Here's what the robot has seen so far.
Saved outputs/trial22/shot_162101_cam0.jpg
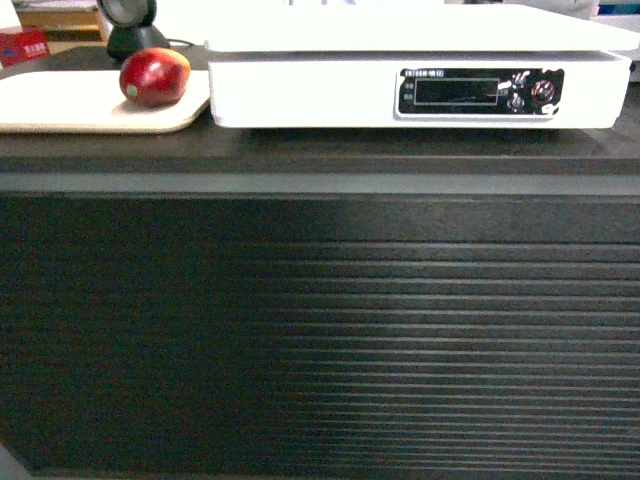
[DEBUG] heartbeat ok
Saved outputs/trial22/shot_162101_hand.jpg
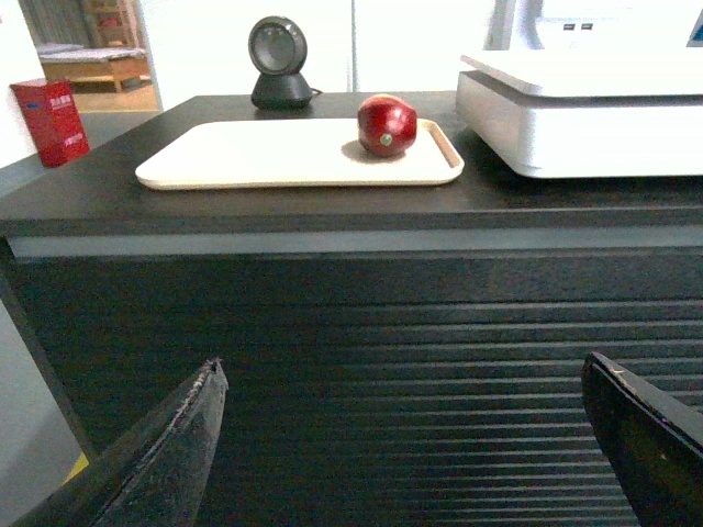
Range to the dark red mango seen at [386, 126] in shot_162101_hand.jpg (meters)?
0.425 m

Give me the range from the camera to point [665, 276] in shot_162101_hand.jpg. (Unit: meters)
0.366 m

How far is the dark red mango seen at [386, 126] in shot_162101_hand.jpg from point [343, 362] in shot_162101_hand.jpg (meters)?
0.228 m

